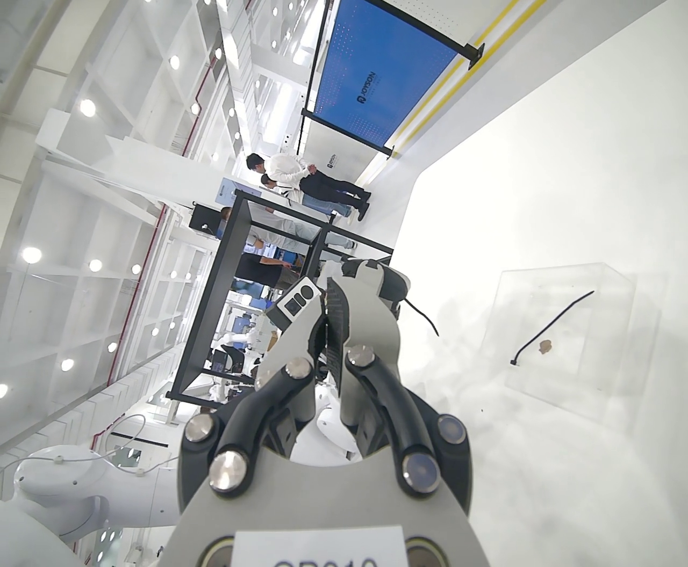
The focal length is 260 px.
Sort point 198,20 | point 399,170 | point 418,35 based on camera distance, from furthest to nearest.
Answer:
point 198,20
point 399,170
point 418,35

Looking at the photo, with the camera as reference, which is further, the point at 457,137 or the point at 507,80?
the point at 457,137

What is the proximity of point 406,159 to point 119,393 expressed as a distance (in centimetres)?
727.7

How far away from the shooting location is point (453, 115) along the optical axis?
7.733 feet

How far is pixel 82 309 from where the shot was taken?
4.575 m

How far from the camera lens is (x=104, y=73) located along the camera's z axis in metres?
3.547

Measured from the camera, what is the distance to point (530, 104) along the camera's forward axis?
1.244ft

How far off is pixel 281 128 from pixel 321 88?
3.890 m

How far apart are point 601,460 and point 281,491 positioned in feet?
0.848

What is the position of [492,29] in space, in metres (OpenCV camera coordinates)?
(1.175, -1.821, 1.869)

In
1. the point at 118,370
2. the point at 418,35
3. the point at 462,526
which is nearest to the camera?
the point at 462,526

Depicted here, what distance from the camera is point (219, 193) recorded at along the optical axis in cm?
429.3

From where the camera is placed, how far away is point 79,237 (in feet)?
14.124

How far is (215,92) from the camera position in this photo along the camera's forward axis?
230.02 inches

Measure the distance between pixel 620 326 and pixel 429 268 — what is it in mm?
330

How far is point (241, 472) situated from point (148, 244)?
7338 mm

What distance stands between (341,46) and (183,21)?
423.7cm

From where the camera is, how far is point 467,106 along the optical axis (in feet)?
7.070

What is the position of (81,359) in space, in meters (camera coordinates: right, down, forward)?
(-5.015, 1.835, 4.590)

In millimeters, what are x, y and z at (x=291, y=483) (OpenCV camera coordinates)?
(-13, 56, 63)

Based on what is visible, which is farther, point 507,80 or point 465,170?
point 507,80

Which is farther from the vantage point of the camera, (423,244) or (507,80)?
(507,80)

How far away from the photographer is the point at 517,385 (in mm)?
265
